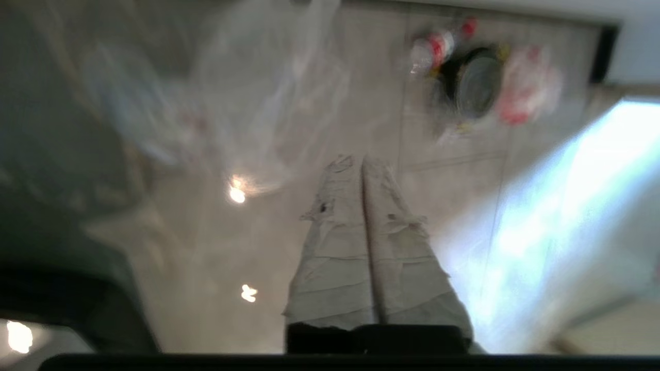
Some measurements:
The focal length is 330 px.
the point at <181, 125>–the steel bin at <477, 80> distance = 65.6 cm
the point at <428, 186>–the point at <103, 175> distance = 72.7 cm
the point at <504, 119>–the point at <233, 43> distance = 79.8 cm
